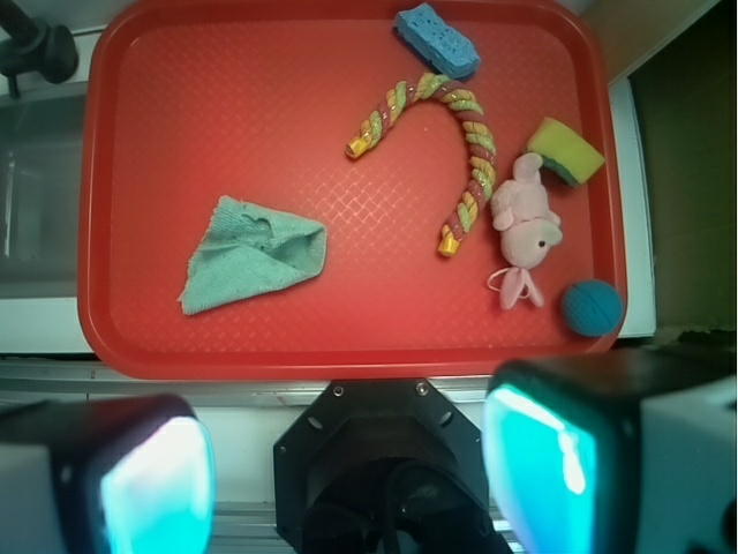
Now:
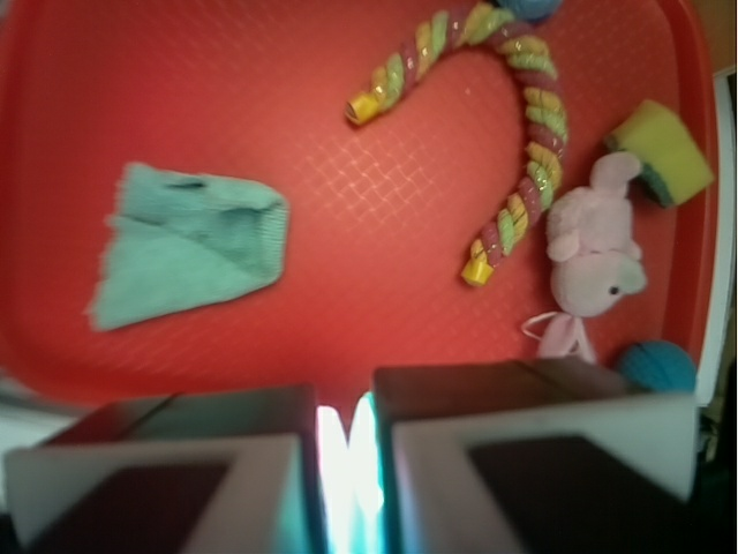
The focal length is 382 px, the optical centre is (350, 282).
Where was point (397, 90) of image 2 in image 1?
[378, 134]
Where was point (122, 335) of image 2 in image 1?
[202, 321]
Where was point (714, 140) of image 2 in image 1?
[608, 135]
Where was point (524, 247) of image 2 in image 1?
[478, 226]
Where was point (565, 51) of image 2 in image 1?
[489, 93]
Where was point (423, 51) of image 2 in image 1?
[392, 107]
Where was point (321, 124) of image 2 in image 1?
[330, 161]
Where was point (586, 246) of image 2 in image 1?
[518, 217]
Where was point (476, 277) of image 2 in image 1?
[448, 249]
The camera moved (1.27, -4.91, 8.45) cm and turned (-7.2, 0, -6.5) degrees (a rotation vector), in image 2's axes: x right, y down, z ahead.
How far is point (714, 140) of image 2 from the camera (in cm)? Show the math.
Same point in image 1: (608, 135)
Lens distortion: too large to triangulate
Depth ~ 20.2 cm
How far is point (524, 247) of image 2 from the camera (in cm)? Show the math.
Same point in image 1: (478, 226)
Lens distortion: small
Without the rotation = (478, 226) rotated by (7.2, 0, 6.5) degrees = (490, 191)
Disparity in y = 191 - 247 = -56 px
Pixels from centre = 191 - 282 = -91 px
Depth = (focal length * move down - pixels from centre * move ahead) / disparity = (382 * (-4.91) - (-91) * 8.45) / (-56) = (-1875.62 - (-768.95)) / (-56) = -1106.67 / (-56) = 19.8 cm
